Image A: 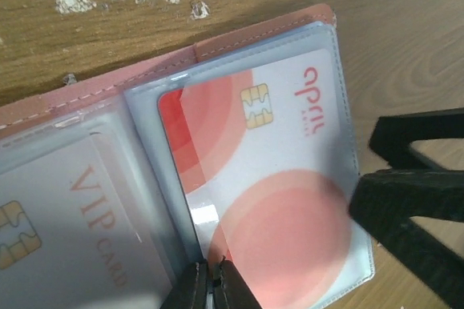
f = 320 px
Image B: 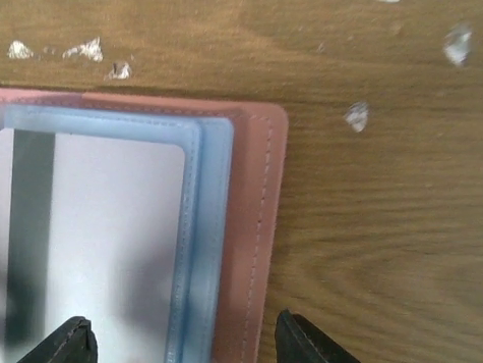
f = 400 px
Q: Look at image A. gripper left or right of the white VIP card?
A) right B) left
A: A
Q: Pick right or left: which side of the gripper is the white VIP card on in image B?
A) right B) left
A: B
